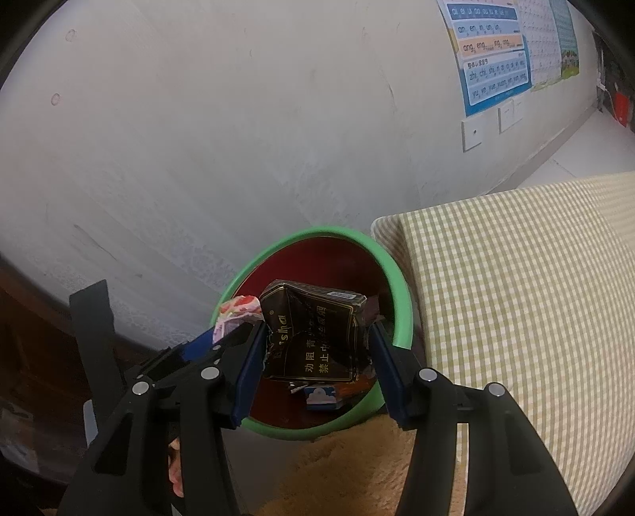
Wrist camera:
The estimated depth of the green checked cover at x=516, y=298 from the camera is 18.1 centimetres.
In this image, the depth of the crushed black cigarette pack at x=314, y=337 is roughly 12.3 centimetres.
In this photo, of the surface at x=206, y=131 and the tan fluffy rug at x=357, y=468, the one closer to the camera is the tan fluffy rug at x=357, y=468.
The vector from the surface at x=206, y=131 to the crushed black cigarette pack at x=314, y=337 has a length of 33.7 centimetres.
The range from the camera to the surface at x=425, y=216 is 27.5 centimetres.
